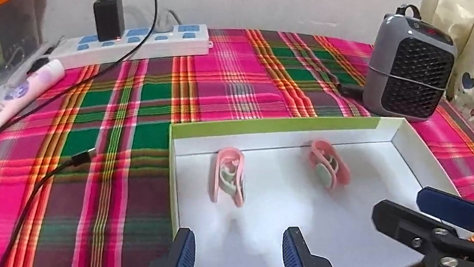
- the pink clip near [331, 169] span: 4.5 centimeters
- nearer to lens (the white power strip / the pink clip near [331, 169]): the pink clip
